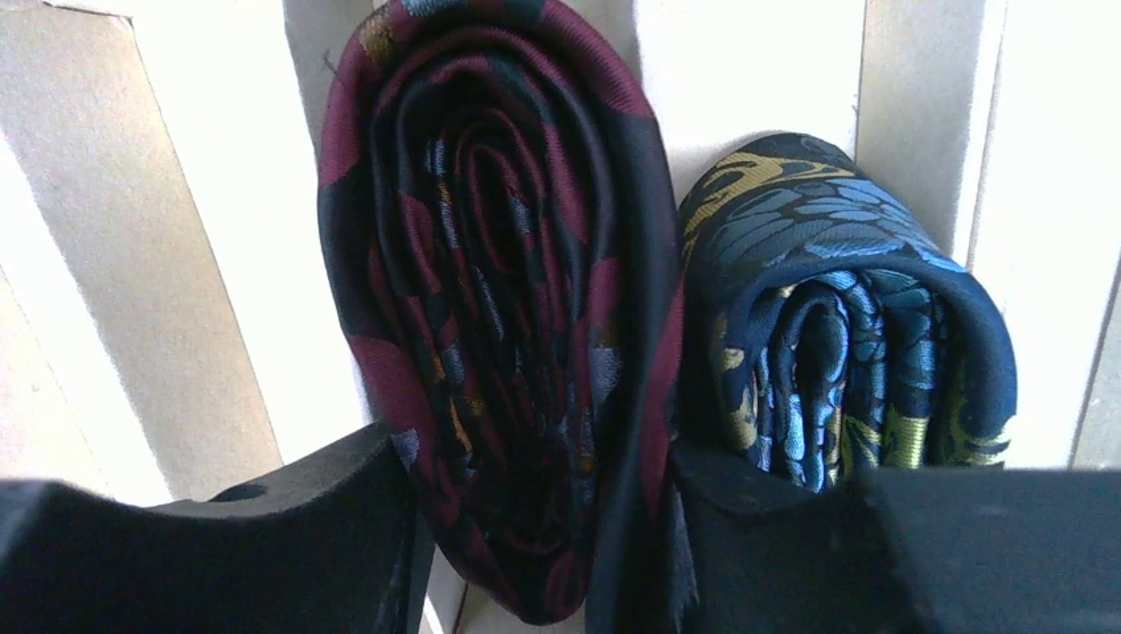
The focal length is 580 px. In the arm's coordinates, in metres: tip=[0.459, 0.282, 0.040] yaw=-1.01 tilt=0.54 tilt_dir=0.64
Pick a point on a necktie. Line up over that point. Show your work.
Necktie: at (500, 218)
Going straight down, the gripper lands at: (531, 390)
Error right in the picture ≈ -0.001 m
Error up in the picture ≈ 0.050 m
Picture right, in the arm's axes = (cos(yaw), sin(yaw)) = (cos(-1.01), sin(-1.01)) = (0.532, -0.847)
Picture up, in the arm's axes = (-sin(yaw), cos(yaw)) = (0.847, 0.532)
Move = error right · picture right + error up · picture up = -0.001 · (0.532, -0.847) + 0.050 · (0.847, 0.532) = (0.042, 0.027) m
New position = tip + move = (0.459, 0.282) + (0.042, 0.027) = (0.501, 0.309) m
Distance to move = √(0.042² + 0.027²) = 0.050 m
Lined up already (within 0.02 m)? 0.050 ≥ 0.02, so no
